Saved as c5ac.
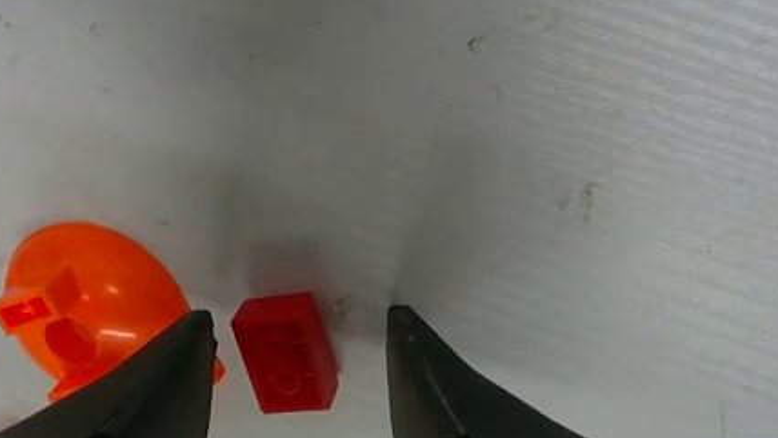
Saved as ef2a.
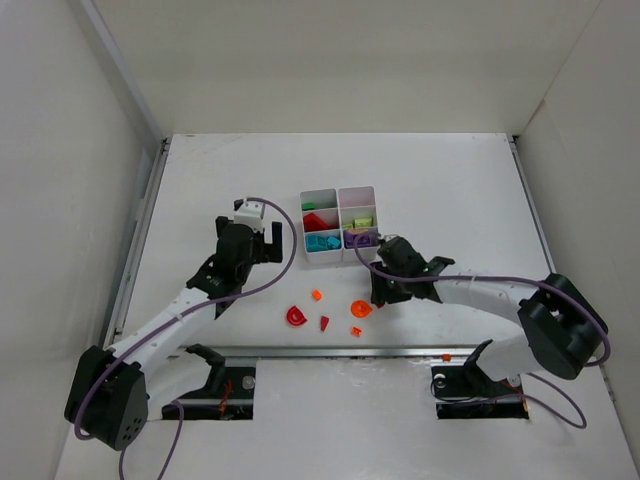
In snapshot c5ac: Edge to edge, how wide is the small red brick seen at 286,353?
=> 0.019m
